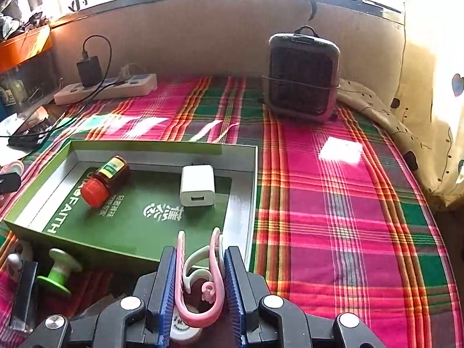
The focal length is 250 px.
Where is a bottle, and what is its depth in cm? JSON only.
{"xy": [112, 176], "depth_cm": 25.1}
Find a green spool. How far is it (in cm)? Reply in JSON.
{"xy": [66, 264], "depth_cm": 18.1}
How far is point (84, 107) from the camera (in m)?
0.473
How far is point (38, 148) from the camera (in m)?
0.372
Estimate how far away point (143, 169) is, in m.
0.295
